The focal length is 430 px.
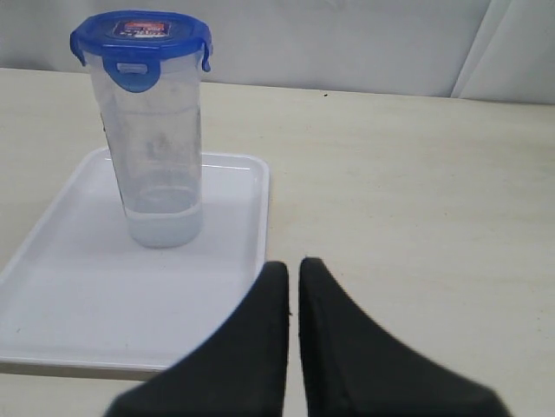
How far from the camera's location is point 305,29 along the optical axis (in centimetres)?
63.2

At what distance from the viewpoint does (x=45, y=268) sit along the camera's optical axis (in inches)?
14.04

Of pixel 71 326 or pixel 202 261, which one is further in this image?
pixel 202 261

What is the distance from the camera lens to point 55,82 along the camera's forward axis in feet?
2.056

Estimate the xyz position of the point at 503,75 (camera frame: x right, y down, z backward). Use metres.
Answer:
(0.349, -0.175, -0.664)

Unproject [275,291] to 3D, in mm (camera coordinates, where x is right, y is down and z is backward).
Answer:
(0, 23, -94)

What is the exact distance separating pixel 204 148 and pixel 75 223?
0.585ft

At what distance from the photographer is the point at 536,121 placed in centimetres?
67.0

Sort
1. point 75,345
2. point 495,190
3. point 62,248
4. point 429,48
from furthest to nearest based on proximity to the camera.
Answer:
point 429,48 → point 495,190 → point 62,248 → point 75,345

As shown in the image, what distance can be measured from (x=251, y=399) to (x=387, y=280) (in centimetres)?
34.5

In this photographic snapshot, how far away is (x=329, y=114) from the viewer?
62.7 cm

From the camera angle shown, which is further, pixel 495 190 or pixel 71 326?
pixel 495 190

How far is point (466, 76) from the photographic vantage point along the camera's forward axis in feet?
2.192

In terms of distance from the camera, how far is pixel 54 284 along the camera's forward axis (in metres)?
0.344

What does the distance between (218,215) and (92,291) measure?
0.134 meters

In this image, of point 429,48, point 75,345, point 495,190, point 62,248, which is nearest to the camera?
point 75,345

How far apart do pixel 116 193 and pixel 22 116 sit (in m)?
0.207

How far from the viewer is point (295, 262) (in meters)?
0.385

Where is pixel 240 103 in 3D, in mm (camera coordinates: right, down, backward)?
(-53, -125, -630)

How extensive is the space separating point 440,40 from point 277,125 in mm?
277

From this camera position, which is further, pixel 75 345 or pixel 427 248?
pixel 427 248

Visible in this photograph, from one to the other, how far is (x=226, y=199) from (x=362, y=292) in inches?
6.69

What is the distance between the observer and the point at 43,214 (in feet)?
1.298
